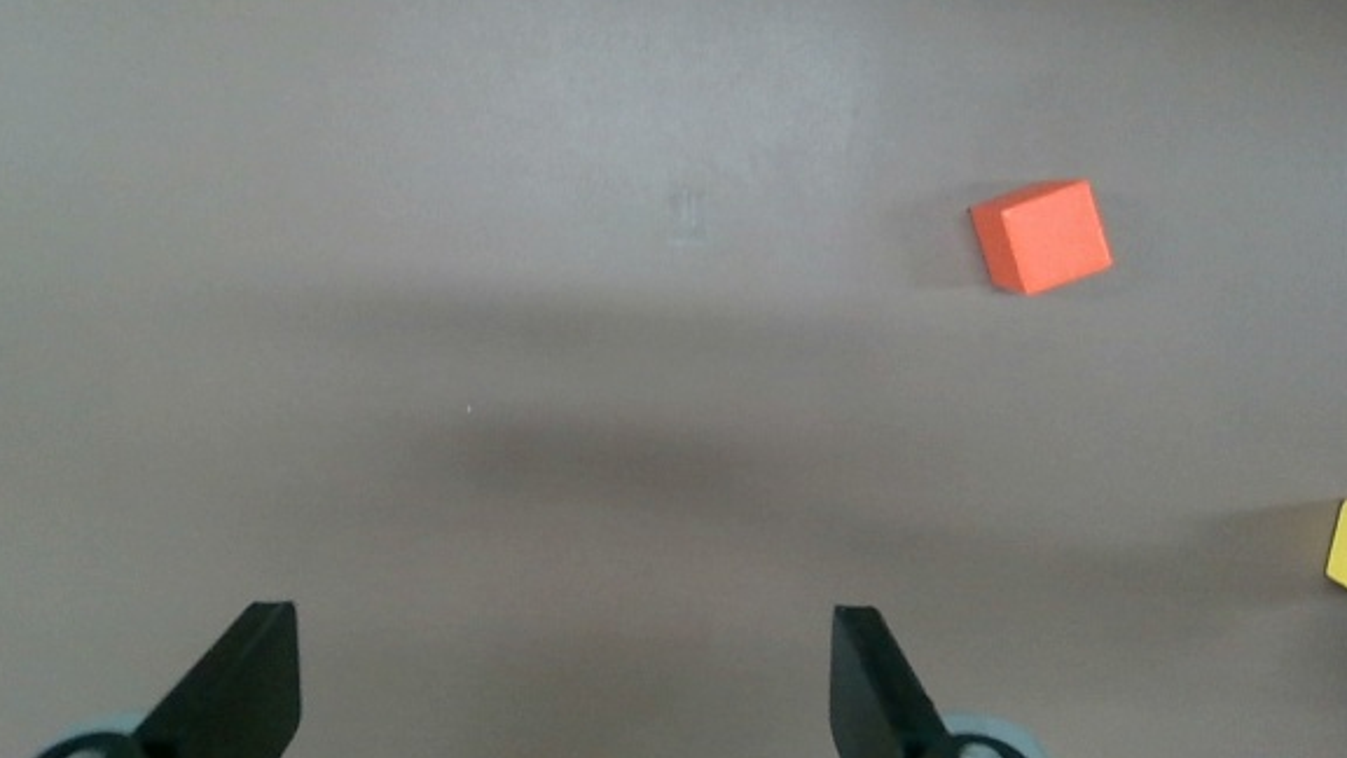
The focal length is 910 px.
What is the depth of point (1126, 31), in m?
0.517
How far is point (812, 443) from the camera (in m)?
0.547
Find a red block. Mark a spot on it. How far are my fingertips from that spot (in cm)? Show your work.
Where the fingertips would meet: at (567, 626), depth: about 16.4 cm
Red block: at (1041, 232), depth: about 48.5 cm
Ahead = object depth - fingertip depth = 48.5 - 16.4 = 32.1 cm
Right of the fingertips: about 23.5 cm
Down from the fingertips: about -9.0 cm
Distance = sqrt(ahead^2 + right^2 + down^2) = sqrt(32.1^2 + 23.5^2 + (-9.0)^2) = 40.8 cm
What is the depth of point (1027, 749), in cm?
56.2
